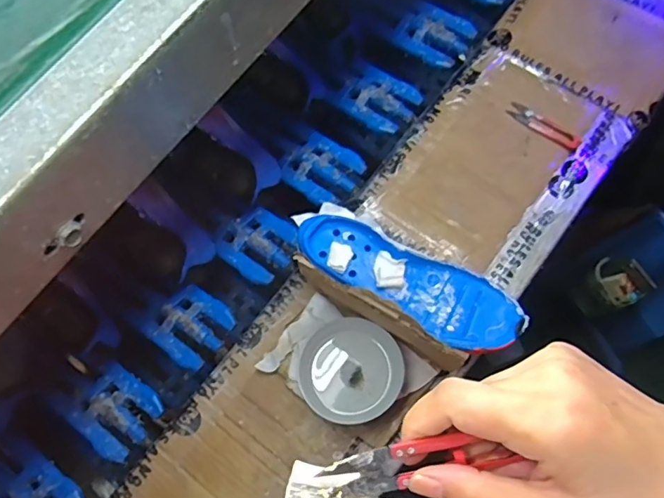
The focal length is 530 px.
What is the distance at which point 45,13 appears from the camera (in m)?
0.326

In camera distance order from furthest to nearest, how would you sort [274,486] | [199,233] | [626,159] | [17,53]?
[626,159]
[199,233]
[274,486]
[17,53]

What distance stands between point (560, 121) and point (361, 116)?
0.267m

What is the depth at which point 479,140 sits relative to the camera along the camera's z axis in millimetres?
715

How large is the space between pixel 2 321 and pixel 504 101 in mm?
650

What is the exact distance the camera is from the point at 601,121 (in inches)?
28.69

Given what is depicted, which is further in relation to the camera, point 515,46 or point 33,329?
point 515,46

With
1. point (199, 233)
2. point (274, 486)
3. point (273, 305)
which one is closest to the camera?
point (274, 486)

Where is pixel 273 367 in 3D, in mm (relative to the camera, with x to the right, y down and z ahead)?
(-68, 138, 596)

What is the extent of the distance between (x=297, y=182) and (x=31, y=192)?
47.7cm

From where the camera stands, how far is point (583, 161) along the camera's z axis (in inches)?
27.96

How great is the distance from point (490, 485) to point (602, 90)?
27.09 inches

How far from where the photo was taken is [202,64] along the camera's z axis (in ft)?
1.179

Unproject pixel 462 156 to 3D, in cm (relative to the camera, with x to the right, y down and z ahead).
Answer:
(16.8, -11.5, 70.5)

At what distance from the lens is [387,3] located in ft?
2.773

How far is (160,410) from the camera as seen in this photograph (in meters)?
0.630

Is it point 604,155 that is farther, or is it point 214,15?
point 604,155

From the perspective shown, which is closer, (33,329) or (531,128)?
(33,329)

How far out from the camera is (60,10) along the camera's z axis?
0.327 meters

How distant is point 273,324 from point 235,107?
322 millimetres

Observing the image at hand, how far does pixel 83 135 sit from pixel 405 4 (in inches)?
26.91

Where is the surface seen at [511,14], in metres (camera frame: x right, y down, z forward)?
(0.258, -0.331, 0.812)

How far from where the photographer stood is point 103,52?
1.023 feet
